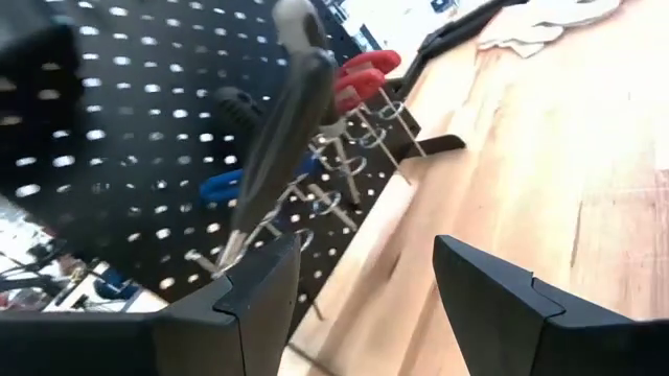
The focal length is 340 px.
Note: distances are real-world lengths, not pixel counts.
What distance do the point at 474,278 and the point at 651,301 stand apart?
0.501 feet

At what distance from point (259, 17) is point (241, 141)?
0.114m

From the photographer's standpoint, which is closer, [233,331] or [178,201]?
[233,331]

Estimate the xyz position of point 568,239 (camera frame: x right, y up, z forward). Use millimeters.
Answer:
(147, -31, 214)

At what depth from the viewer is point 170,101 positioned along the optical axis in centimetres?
24.4

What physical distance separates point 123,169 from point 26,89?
66 mm

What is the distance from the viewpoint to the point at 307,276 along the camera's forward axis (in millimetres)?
307

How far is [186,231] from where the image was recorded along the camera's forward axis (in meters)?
0.251

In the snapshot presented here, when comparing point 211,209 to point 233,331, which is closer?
point 233,331

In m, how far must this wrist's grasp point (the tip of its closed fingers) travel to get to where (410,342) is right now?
0.164

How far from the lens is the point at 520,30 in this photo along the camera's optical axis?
17.11 inches

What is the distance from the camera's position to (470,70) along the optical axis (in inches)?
19.12

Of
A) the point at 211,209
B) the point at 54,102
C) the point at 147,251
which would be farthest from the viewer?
the point at 211,209

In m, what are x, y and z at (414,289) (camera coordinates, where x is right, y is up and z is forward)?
(0.061, -0.079, 0.271)

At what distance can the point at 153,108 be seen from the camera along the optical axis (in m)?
0.237

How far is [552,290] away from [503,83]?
397 millimetres

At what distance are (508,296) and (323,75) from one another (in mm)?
126

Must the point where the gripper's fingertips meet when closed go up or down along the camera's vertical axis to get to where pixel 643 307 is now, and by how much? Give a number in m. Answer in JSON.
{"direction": "down", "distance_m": 0.038}

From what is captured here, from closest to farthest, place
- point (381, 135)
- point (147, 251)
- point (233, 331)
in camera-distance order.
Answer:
point (233, 331), point (147, 251), point (381, 135)

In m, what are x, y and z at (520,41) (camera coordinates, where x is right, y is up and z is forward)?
(0.230, 0.189, 0.424)

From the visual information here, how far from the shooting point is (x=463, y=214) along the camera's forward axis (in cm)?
29.4

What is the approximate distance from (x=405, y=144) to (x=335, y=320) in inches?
7.72

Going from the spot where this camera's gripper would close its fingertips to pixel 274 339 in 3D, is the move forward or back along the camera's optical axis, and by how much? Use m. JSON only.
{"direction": "back", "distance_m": 0.033}

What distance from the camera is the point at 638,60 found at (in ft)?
0.922

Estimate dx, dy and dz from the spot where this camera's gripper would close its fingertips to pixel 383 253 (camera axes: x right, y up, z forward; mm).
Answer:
(34, -42, 221)

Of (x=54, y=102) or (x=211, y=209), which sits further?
(x=211, y=209)

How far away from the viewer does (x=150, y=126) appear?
0.235 m
